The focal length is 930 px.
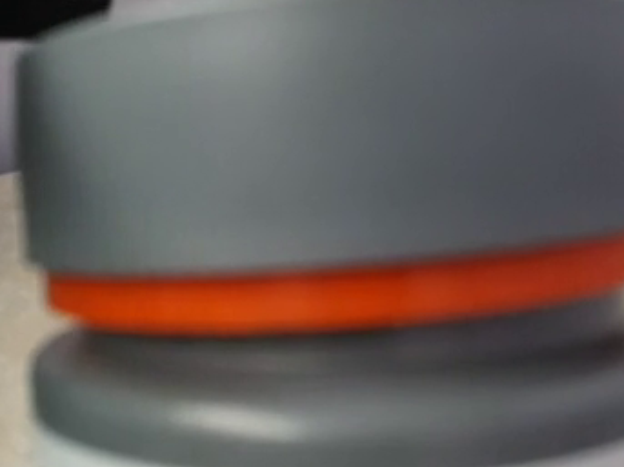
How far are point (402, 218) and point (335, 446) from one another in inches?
0.53

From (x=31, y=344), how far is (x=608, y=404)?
1.673 feet

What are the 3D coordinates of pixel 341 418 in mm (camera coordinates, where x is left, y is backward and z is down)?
(-2, -52, 10)

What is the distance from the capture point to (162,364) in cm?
6.1

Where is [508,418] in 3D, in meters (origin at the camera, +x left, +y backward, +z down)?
(-0.011, -0.052, 0.011)

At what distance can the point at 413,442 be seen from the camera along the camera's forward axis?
51 mm

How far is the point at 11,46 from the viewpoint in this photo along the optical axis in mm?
730

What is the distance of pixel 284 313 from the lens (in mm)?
56

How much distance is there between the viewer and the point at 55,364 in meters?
0.07

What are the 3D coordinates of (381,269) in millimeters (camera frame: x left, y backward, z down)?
(-4, -55, 2)

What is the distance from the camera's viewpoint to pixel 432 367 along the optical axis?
0.180ft

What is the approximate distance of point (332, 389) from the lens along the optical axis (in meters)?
0.05

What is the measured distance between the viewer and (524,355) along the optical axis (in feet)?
0.19

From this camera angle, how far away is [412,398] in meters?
0.05
